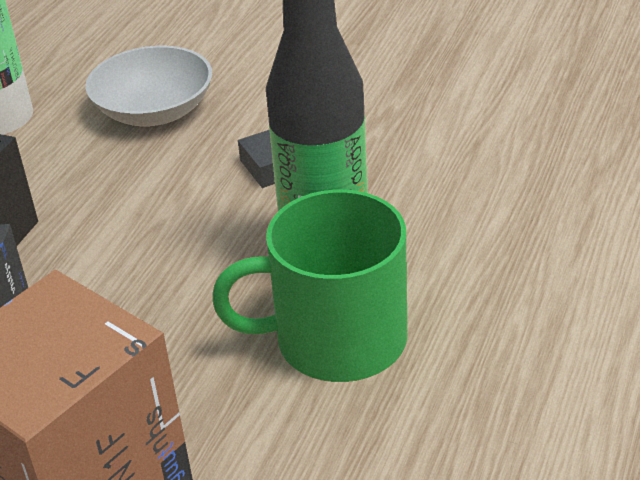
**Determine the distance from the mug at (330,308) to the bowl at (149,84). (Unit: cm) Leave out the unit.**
37.9

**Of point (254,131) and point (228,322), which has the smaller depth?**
point (228,322)

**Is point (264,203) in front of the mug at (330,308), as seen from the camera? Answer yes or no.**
no

